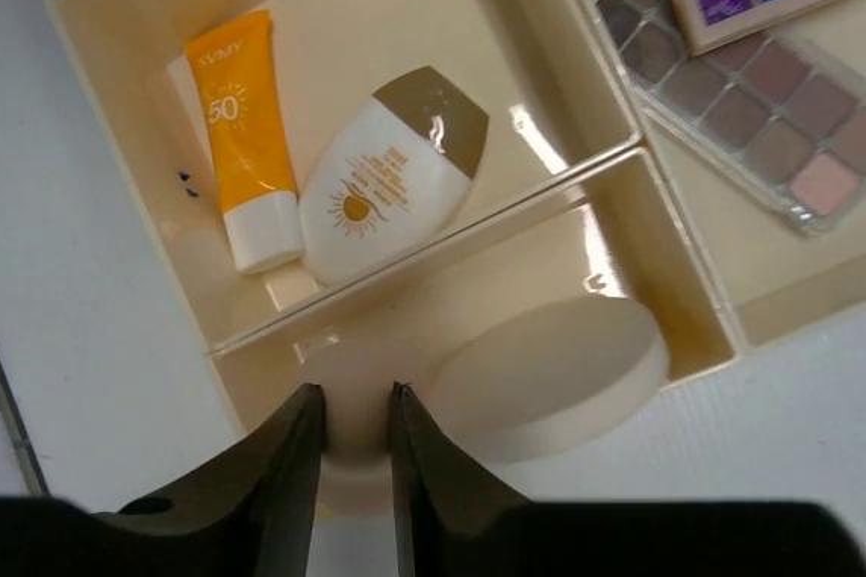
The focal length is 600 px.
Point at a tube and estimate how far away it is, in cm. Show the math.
Location: (232, 59)
Edges: (226, 25), (264, 270)
Size in pixels = √((264 - 226)² + (270 - 25)²) = 248 px
Real size ≈ 11.2 cm
Distance from the camera = focal length × real size / size in pixels = 600 × 11.2 / 248 = 27.1 cm
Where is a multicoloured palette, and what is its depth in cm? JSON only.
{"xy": [772, 112], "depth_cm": 22.7}
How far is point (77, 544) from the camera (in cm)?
3.9
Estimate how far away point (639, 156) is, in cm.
18.3
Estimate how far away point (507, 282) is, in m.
0.261
